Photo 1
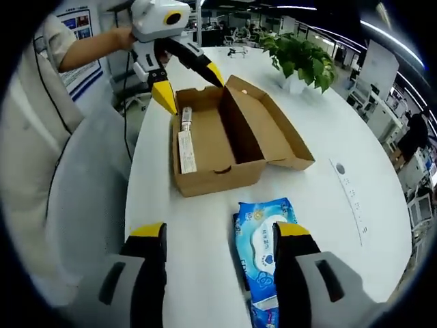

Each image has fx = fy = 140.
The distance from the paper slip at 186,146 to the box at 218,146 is 10.4 centimetres.
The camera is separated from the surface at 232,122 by 37.7 centimetres.
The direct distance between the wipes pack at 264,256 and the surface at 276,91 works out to 64.4 centimetres.
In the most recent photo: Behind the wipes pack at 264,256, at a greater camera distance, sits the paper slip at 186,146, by 9.6 centimetres.
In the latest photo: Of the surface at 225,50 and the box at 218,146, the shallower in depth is the box at 218,146.
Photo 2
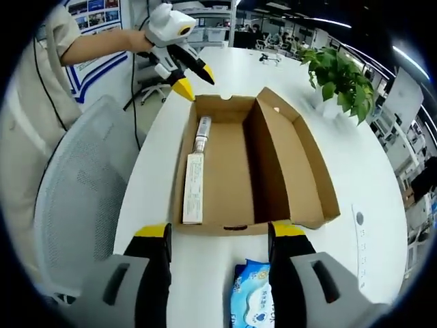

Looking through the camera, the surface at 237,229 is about 16.4 centimetres away.
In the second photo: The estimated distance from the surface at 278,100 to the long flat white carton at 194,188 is 30.5 centimetres.
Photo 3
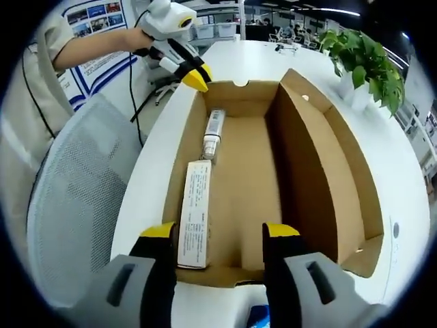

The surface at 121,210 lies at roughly 20.5 centimetres from the camera.
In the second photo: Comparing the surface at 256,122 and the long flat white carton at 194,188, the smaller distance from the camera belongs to the long flat white carton at 194,188.
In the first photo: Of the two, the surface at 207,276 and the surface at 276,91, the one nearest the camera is the surface at 207,276.
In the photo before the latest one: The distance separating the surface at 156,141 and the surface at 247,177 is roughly 24.4 centimetres.
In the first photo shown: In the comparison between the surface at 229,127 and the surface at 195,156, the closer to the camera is the surface at 195,156.
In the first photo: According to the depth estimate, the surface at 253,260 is 18.7 centimetres from the camera.
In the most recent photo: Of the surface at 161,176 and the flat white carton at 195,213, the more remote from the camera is the surface at 161,176.
